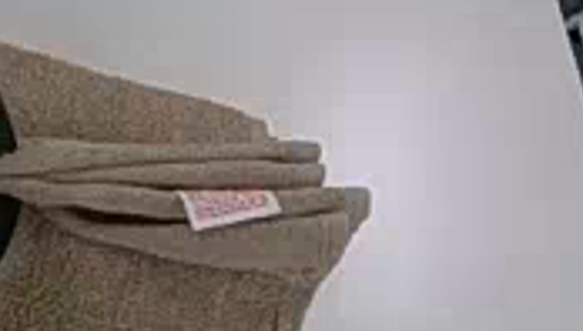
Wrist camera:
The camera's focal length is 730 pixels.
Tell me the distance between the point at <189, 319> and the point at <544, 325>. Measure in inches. 8.1 inches
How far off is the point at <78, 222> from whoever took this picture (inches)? 9.4 inches
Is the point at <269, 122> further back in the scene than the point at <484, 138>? Nope
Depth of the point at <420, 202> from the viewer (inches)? 14.8 inches
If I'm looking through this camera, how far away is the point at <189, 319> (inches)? 10.3 inches
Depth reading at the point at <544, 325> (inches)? 14.9 inches
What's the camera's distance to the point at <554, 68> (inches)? 20.2 inches
